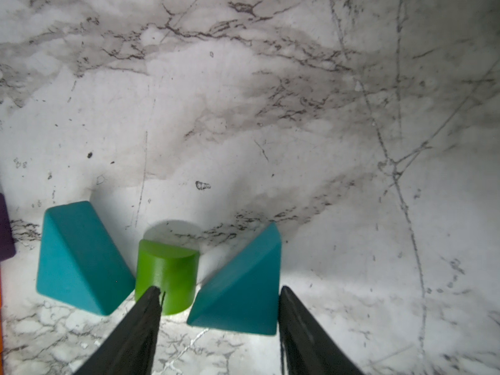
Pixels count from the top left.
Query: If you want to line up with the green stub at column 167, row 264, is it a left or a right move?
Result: left
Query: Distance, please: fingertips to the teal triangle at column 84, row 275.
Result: 3 in
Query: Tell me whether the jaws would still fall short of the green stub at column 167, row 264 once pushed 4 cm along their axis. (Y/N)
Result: N
